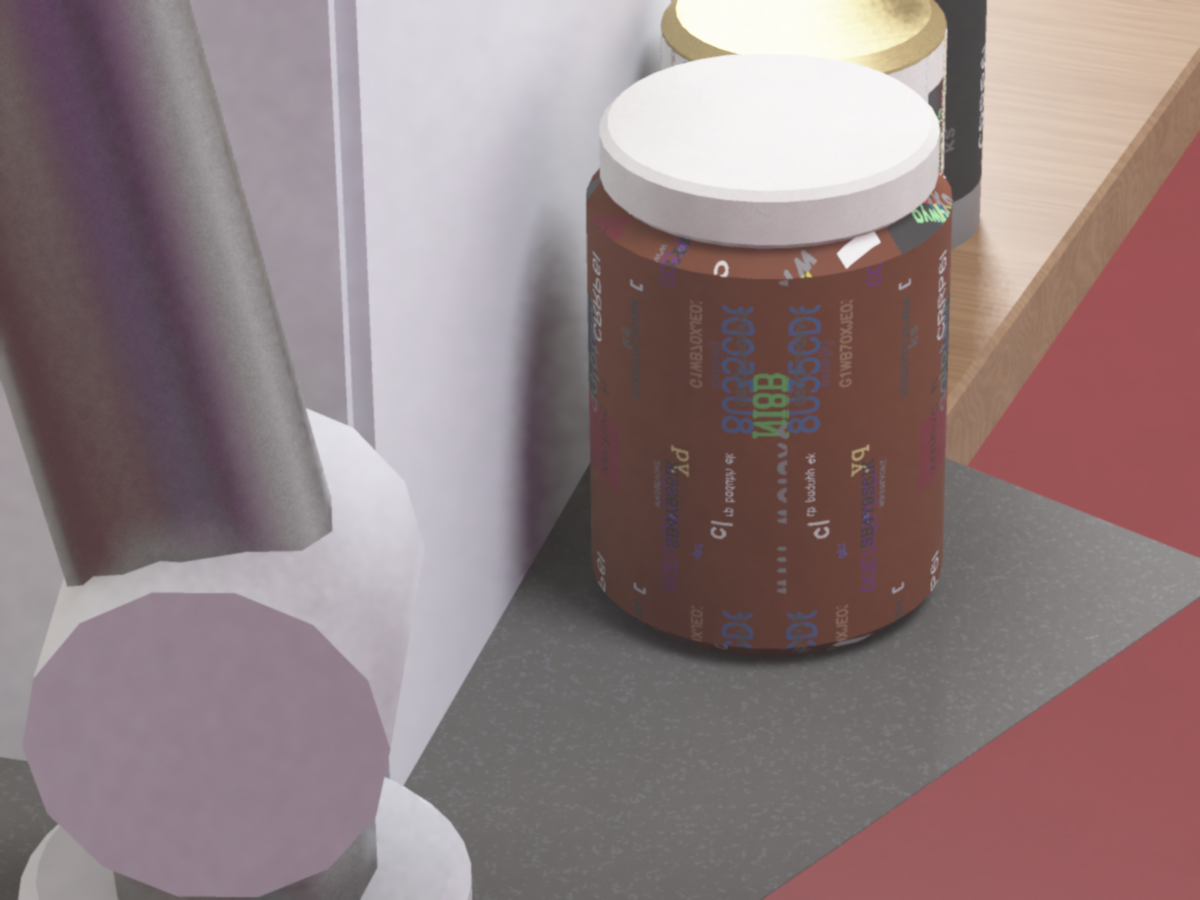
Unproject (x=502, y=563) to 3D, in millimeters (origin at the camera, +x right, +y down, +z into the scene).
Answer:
(-24, 28, 1100)

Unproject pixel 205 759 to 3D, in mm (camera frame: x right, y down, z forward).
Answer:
(-79, 62, 890)

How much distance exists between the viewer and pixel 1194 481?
2820mm

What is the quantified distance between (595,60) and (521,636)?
14.8cm

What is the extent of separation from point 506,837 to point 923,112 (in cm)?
19.9

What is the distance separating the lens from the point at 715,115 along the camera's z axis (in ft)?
3.480

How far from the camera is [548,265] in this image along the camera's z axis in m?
1.108

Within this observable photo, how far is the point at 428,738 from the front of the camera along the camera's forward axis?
105.5cm

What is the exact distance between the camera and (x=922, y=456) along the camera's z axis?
107.5 cm

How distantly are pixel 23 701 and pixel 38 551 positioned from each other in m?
0.042

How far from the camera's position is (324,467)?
924 millimetres

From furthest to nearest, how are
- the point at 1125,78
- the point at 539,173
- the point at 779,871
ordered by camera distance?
the point at 1125,78
the point at 539,173
the point at 779,871

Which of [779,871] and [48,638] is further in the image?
[779,871]

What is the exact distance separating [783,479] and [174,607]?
0.224 meters

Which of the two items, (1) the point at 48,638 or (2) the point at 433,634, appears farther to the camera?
(2) the point at 433,634

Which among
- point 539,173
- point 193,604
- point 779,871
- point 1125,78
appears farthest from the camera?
point 1125,78

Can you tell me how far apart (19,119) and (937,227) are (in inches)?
11.25

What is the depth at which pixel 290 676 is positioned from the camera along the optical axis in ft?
2.884

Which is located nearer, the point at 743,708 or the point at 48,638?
the point at 48,638

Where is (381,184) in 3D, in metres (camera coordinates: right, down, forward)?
(-0.047, -0.057, 0.966)

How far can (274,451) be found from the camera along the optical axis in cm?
88.3

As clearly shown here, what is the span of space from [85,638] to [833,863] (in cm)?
160.7

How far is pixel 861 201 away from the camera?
1030 millimetres
